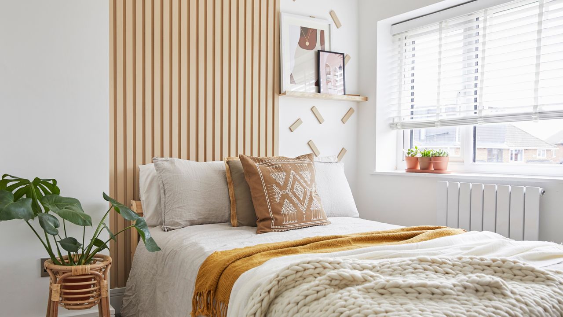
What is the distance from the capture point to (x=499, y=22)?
108 inches

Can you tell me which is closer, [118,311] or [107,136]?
[107,136]

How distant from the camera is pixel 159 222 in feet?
7.62

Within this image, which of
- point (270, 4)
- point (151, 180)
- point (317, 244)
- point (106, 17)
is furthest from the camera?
point (270, 4)

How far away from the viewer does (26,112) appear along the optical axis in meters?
1.83

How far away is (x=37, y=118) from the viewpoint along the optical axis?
185cm

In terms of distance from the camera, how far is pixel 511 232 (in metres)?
2.45

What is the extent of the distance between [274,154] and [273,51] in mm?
737

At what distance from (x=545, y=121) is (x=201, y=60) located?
86.3 inches

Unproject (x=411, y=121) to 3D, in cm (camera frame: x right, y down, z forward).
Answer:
(100, -28, 324)

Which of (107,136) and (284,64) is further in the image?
(284,64)

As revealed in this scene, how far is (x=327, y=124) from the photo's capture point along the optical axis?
3.28 meters

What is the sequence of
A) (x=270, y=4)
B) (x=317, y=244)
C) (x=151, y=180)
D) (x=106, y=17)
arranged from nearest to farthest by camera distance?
(x=317, y=244) → (x=106, y=17) → (x=151, y=180) → (x=270, y=4)

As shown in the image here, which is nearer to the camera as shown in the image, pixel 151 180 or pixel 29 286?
pixel 29 286

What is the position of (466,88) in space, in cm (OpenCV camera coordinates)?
(128, -48, 290)

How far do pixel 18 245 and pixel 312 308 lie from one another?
1.44 meters

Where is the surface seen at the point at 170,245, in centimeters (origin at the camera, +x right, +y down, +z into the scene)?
(-51, 40, 195)

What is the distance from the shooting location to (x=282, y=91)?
2996mm

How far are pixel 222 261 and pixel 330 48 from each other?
7.20 feet

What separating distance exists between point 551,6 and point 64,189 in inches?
112

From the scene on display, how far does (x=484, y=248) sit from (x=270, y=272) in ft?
2.80

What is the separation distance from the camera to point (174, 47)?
2.62m

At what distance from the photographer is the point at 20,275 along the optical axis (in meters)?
1.82
